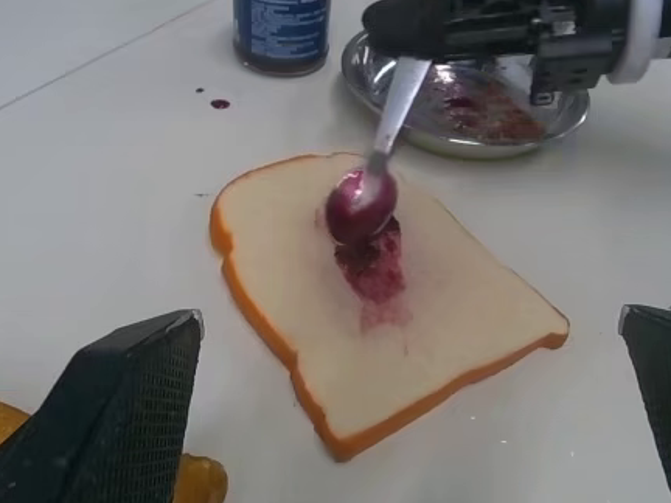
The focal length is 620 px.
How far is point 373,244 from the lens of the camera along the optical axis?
259 mm

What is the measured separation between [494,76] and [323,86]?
0.107 metres

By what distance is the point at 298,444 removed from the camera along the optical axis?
0.208m

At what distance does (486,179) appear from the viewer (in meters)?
0.321

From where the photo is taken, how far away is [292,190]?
11.10 inches

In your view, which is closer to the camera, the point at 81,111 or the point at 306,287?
the point at 306,287

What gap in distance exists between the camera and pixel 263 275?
0.811 feet

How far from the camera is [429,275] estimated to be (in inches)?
9.86

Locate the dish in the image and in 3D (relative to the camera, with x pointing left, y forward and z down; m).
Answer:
[488,107], at (-0.090, 0.361, -0.084)

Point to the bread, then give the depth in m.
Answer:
[387,294], 0.242 m

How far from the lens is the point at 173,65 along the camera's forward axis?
37.6cm

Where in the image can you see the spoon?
[379, 162]

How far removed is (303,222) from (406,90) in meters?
0.076

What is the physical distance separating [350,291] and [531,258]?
9.4 centimetres

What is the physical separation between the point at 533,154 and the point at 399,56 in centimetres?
10.5

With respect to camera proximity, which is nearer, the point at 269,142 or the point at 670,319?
the point at 670,319

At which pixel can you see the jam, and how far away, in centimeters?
[372,247], 25.8 centimeters

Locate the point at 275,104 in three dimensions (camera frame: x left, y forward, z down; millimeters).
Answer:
(34, 356, -83)

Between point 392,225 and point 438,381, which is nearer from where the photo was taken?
point 438,381

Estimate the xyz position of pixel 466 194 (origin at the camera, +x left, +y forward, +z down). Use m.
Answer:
(-0.066, 0.310, -0.028)

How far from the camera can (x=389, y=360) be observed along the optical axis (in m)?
0.221
